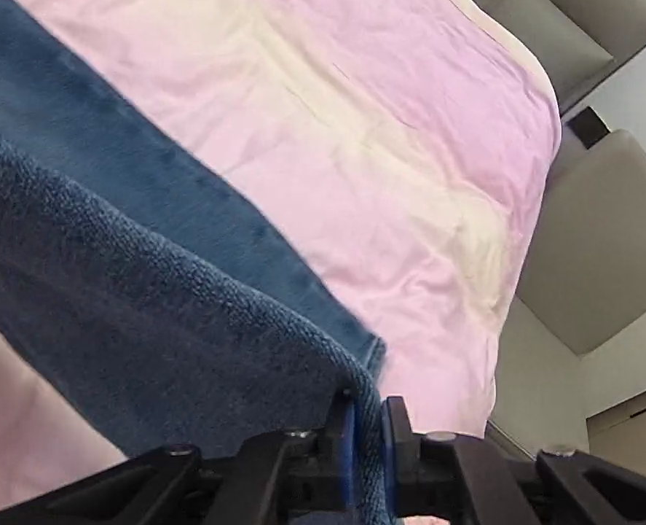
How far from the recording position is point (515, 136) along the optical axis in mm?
856

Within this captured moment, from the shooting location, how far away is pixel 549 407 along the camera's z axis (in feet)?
3.201

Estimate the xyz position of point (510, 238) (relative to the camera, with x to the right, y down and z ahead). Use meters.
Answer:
(0.295, -0.039, 0.815)

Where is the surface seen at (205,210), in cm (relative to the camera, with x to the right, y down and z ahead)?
(-10.0, -4.4, 45.3)

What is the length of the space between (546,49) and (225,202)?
99.2 cm

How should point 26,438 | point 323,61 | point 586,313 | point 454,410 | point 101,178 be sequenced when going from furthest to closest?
point 586,313
point 323,61
point 454,410
point 101,178
point 26,438

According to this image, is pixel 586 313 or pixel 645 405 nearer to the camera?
pixel 586 313

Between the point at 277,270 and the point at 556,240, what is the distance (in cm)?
79.8

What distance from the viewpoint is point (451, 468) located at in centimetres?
8.7

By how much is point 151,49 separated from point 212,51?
0.271ft

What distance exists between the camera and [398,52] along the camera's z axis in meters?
0.787

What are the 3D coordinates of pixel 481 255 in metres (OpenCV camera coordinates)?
(0.217, -0.010, 0.724)

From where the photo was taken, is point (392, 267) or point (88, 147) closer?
point (88, 147)

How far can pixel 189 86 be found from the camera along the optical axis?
53.8 centimetres

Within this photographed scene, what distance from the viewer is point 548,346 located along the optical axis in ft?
3.665

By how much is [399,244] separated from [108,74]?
1.195 feet

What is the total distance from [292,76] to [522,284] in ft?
2.374

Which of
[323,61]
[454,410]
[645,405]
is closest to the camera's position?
[454,410]

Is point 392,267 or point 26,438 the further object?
point 392,267

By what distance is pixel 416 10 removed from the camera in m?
0.840

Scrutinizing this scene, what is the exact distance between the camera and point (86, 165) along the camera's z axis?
40.1 centimetres

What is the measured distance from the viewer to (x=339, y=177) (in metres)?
0.603

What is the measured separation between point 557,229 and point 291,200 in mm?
731
